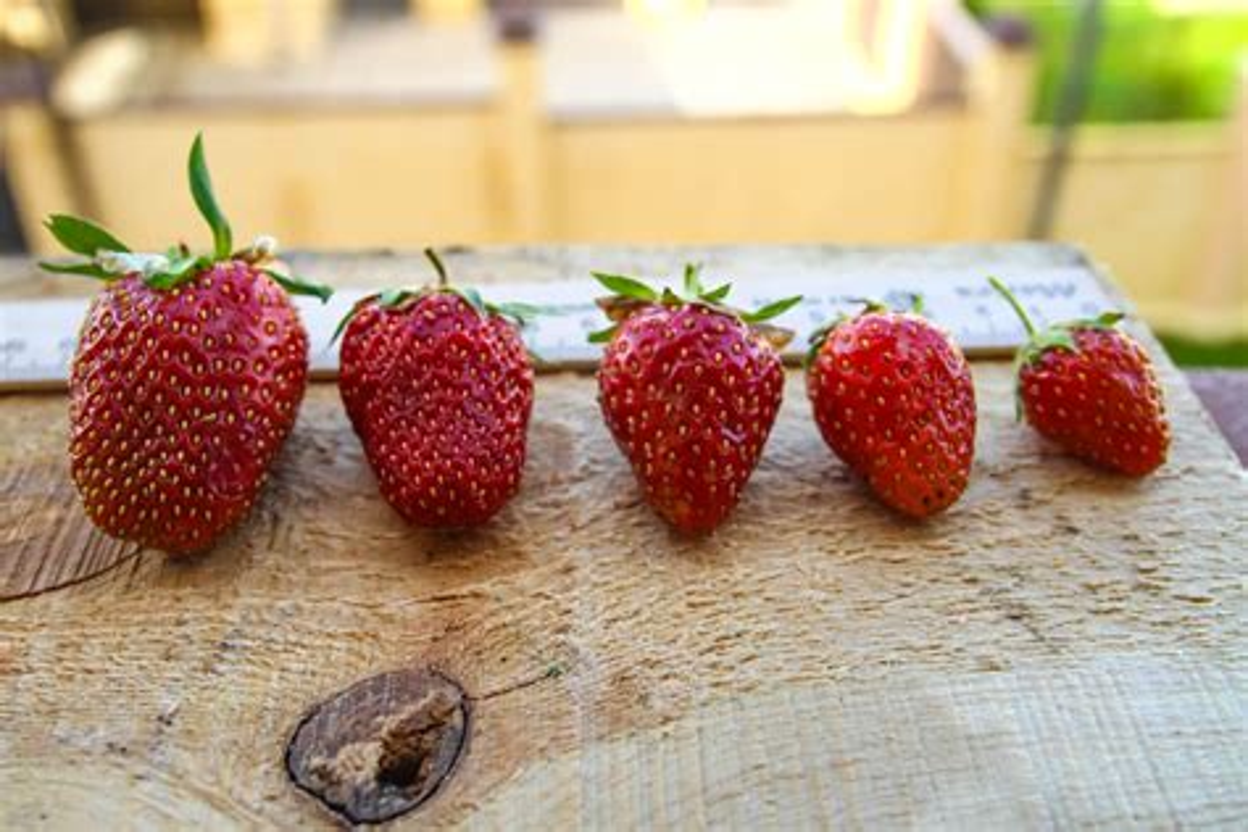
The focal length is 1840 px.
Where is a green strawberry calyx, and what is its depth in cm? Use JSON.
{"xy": [177, 256], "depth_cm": 28.4}
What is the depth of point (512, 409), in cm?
28.9
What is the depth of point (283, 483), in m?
0.30
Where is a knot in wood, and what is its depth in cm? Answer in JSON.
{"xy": [380, 743], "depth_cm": 25.8}
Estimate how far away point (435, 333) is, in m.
0.28
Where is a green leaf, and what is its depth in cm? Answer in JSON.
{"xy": [209, 201], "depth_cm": 28.7}
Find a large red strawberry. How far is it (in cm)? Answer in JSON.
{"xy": [182, 377], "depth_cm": 27.4}
